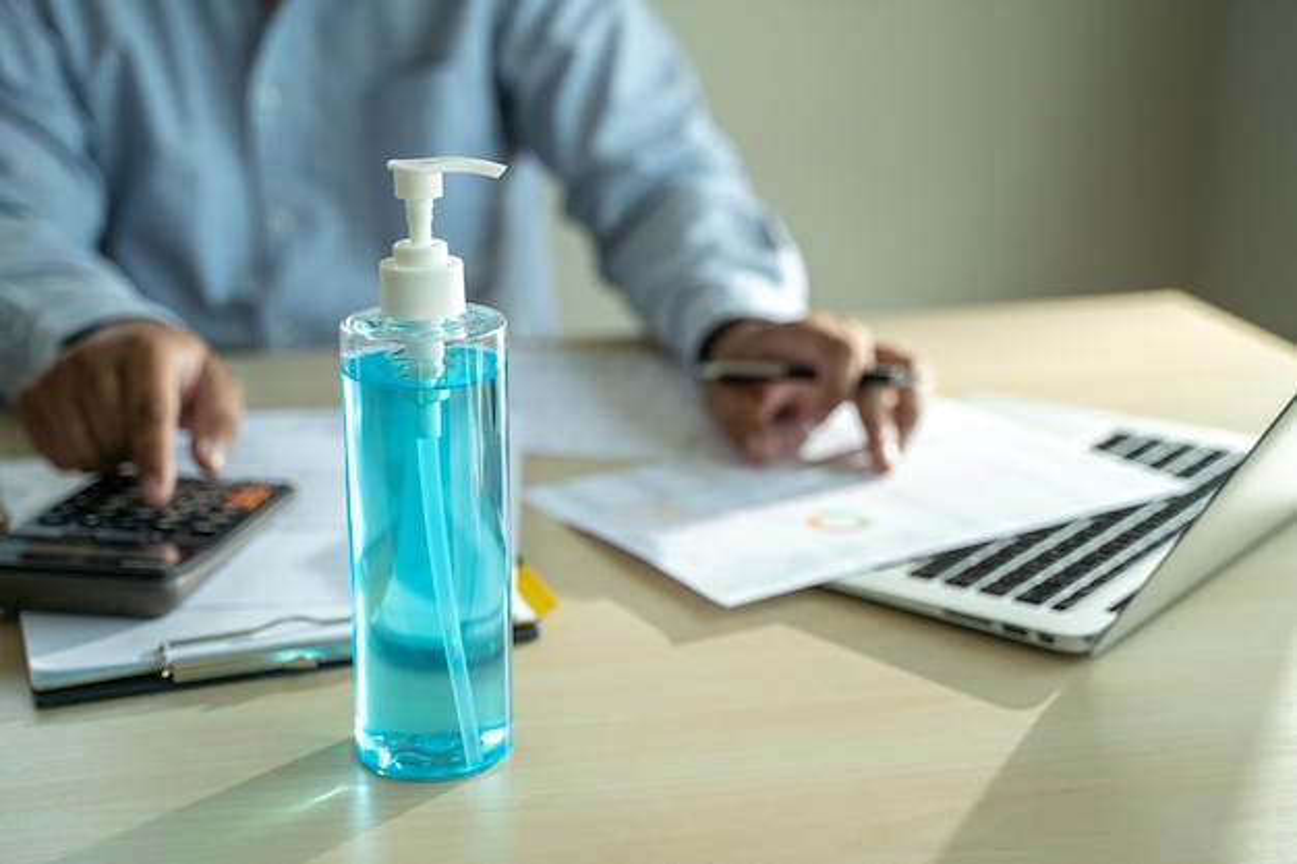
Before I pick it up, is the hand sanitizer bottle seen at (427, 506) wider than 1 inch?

Yes

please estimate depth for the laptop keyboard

39.1 inches

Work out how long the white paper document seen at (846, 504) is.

11.7 inches

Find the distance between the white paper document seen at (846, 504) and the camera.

41.4 inches

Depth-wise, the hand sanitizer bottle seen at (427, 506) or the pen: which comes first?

The hand sanitizer bottle

